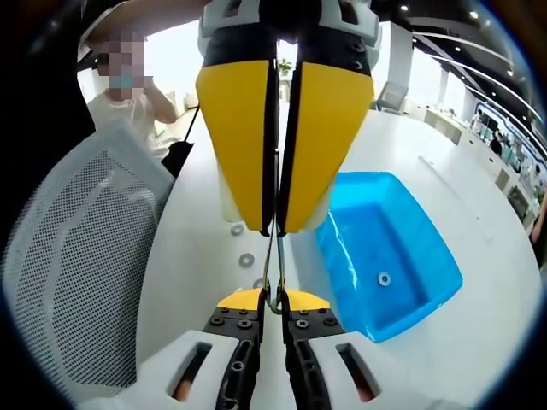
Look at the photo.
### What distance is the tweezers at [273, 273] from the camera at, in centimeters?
That's 16.6 cm.

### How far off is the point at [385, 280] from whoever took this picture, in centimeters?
14.9 cm, roughly.

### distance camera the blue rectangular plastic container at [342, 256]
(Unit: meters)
Approximately 0.129 m.

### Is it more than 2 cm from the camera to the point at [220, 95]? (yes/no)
yes

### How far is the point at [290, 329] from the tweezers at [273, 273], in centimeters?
~10.3 cm

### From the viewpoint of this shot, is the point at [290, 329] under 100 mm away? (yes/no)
yes

